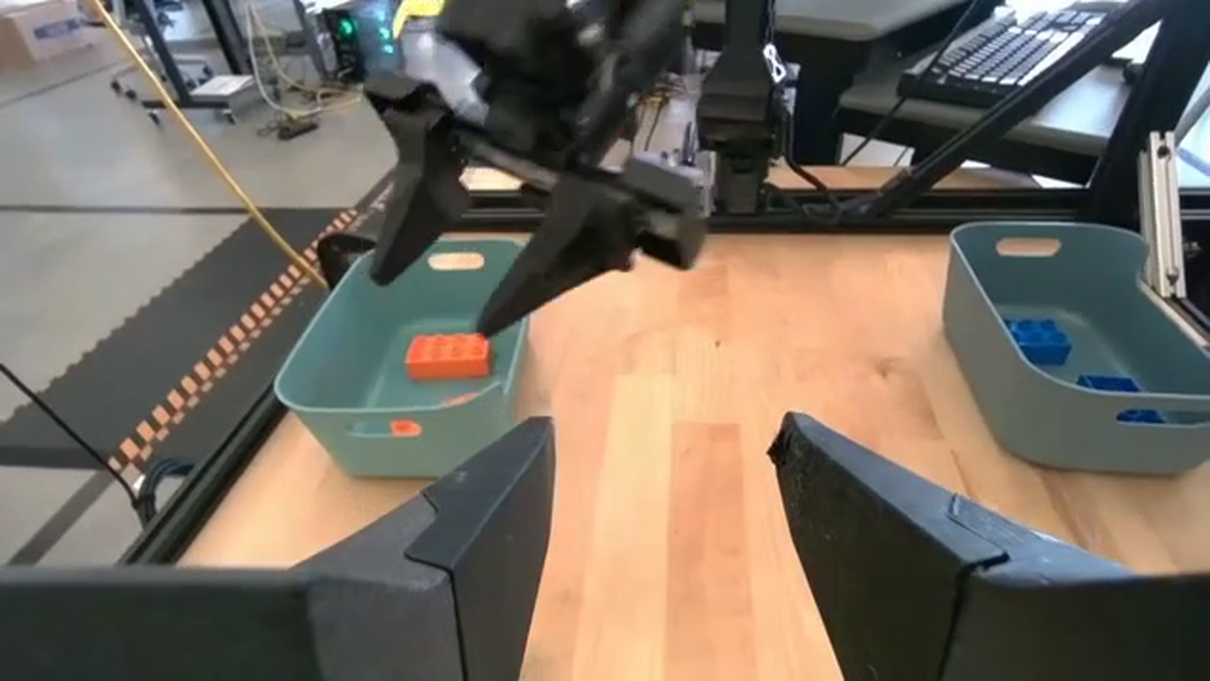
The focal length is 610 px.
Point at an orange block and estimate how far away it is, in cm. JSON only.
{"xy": [447, 356], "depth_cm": 48.8}
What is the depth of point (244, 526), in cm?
39.1
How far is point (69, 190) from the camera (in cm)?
315.6
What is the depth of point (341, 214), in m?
2.762
